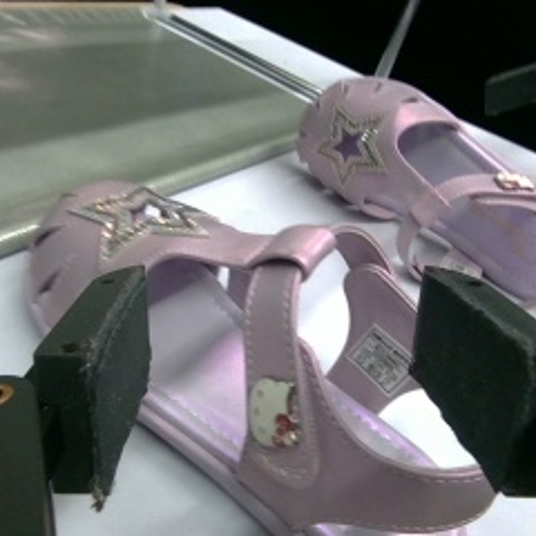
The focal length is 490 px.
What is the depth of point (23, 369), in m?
0.162
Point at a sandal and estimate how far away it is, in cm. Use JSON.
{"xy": [275, 423], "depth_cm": 11.1}
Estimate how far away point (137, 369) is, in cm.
9.2
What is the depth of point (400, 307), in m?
0.137
